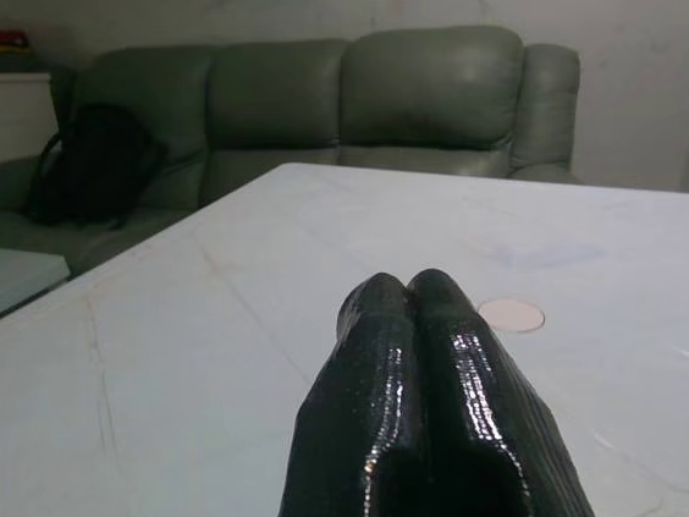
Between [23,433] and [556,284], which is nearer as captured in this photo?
[23,433]

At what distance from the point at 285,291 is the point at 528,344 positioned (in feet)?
0.641

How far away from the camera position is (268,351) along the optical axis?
338 mm

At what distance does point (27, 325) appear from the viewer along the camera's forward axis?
0.384 metres

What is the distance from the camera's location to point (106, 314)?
1.295 feet

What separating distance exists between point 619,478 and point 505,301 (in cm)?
17.3

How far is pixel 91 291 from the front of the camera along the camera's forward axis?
0.431 meters

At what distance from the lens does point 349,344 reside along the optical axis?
7.1 centimetres

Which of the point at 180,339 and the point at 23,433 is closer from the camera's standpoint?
the point at 23,433

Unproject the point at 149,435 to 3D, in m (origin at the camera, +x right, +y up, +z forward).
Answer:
(-0.105, -0.096, 0.270)

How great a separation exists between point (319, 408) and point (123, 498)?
21.8 centimetres

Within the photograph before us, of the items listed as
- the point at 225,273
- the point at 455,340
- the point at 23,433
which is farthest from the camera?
the point at 225,273

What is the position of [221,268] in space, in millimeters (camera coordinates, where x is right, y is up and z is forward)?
(-114, -9, 466)

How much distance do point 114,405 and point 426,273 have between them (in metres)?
0.260

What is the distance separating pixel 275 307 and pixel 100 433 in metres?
0.153

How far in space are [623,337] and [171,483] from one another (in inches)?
11.53

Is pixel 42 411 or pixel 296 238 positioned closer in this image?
pixel 42 411

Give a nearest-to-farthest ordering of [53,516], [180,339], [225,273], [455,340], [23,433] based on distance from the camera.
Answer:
1. [455,340]
2. [53,516]
3. [23,433]
4. [180,339]
5. [225,273]

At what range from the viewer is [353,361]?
67mm

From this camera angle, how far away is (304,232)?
54.4 cm

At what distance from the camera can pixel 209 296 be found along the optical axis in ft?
1.364

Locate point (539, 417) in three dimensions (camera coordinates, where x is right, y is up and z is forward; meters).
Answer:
(0.025, -0.021, 0.063)

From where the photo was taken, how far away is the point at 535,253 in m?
0.470
